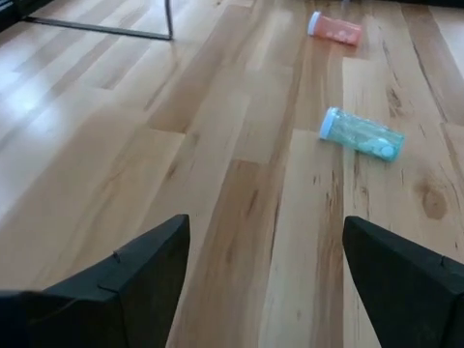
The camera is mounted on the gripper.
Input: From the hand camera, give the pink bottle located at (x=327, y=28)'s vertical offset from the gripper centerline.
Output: Estimate: 9.6 cm up.
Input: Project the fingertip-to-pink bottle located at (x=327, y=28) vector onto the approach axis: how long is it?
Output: 32.8 cm forward.
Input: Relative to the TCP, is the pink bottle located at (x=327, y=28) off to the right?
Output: Yes
